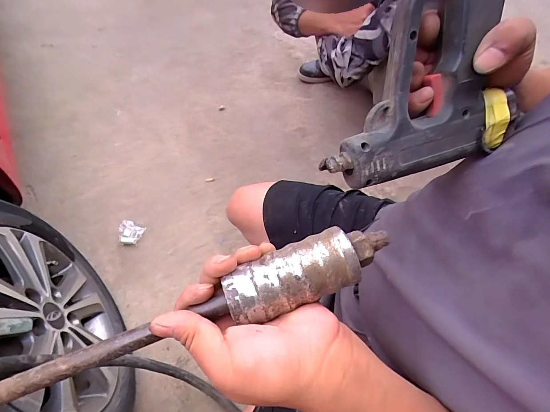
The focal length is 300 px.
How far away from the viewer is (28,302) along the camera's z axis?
0.556 m

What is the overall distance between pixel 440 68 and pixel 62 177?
123.0 centimetres

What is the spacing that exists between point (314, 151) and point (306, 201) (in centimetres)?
49.4

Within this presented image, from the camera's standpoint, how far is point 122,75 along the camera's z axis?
1.328 metres

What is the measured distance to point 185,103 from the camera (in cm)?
122.1

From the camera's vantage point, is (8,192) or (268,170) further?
(268,170)

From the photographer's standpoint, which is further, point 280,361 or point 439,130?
point 439,130

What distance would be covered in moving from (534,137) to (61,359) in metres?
0.406

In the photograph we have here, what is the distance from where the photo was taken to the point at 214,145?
112.1cm

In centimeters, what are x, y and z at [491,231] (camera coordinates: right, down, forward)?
(18.1, 2.1, 25.3)

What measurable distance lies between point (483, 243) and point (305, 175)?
2.674 ft

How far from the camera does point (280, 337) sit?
0.207 meters

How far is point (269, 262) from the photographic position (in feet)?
0.754

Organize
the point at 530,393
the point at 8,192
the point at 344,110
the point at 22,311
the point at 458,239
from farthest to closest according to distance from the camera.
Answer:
the point at 344,110, the point at 8,192, the point at 22,311, the point at 458,239, the point at 530,393

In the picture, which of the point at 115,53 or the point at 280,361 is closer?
the point at 280,361

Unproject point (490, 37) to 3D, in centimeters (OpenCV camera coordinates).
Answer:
(17.0, -13.3, 23.8)

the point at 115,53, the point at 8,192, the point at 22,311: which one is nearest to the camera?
the point at 22,311

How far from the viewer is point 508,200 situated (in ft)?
0.813

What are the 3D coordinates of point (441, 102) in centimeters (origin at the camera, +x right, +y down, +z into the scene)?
(14.6, -9.1, 26.6)

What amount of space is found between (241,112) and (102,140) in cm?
54.3

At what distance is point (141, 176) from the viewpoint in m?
1.082

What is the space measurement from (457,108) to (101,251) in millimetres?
1017

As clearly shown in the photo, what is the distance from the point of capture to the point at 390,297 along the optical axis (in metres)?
0.335
